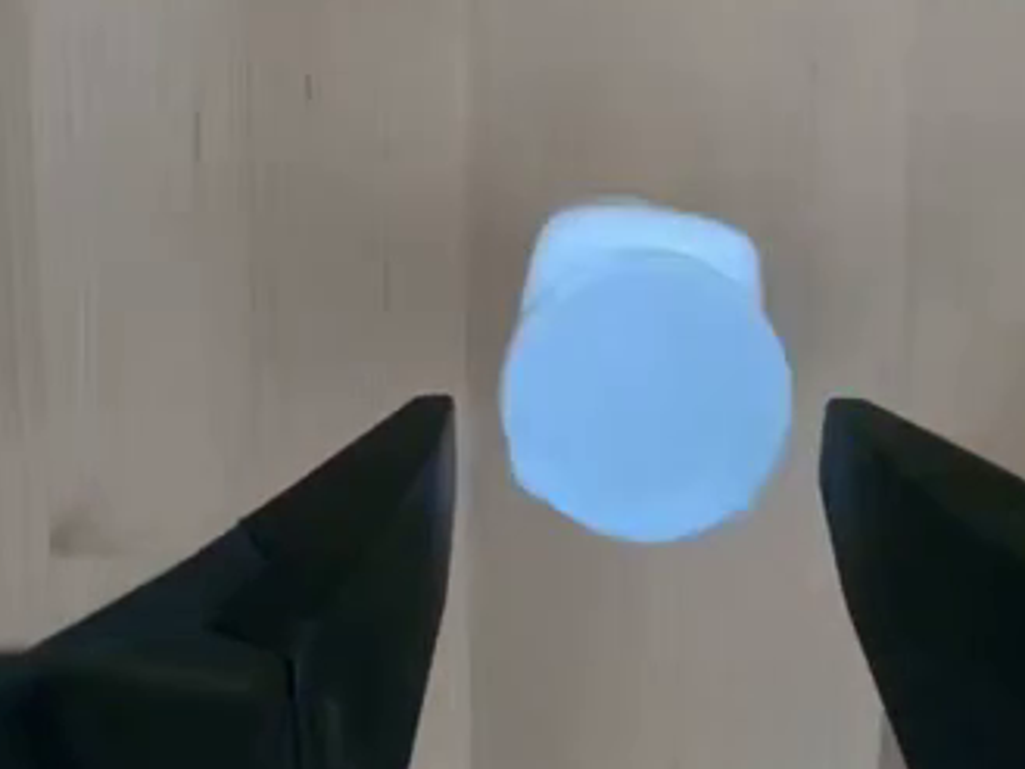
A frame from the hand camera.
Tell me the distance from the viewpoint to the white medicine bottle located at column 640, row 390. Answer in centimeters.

Approx. 13.4cm.

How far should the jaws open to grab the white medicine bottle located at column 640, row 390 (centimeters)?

Approx. 3.8cm.

